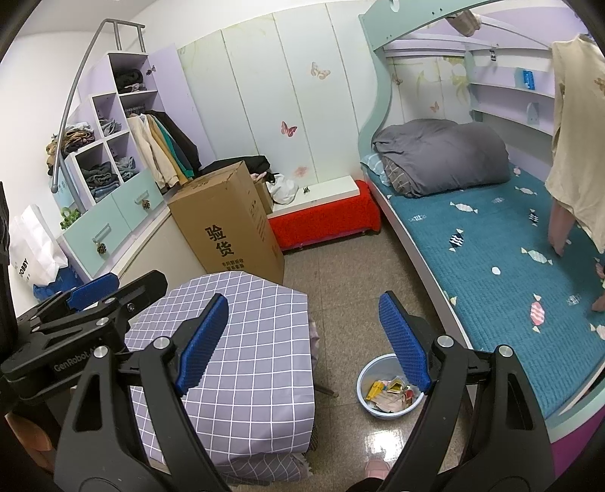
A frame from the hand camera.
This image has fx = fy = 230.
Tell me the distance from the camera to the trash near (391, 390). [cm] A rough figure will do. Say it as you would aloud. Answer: seventy-three centimetres
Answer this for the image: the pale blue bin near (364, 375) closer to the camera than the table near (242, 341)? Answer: nope
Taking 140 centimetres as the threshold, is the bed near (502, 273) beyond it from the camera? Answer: nope
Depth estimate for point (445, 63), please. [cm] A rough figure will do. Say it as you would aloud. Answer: one hundred twenty-five centimetres
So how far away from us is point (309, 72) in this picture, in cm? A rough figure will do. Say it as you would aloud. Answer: one hundred forty centimetres
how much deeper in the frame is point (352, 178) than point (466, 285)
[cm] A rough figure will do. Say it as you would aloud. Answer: one hundred twenty centimetres
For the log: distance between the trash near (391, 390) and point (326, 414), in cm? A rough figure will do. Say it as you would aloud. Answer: thirty-one centimetres
